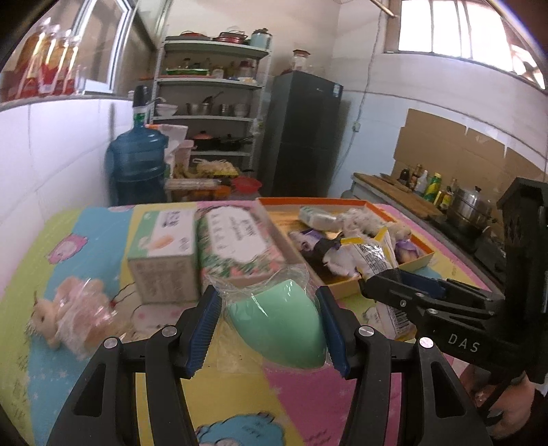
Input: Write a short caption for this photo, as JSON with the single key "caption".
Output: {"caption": "A black gripper reaches toward a green item in clear plastic on a colourful patterned table, with kitchen shelves behind."}
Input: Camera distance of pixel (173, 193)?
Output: About 928 millimeters
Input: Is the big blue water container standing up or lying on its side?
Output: It is standing upright.
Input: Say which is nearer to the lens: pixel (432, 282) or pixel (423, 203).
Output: Pixel (432, 282)
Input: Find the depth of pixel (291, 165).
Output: About 1982 millimeters
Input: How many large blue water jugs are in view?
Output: Just one
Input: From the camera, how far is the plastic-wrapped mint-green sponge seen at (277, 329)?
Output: About 88 millimeters
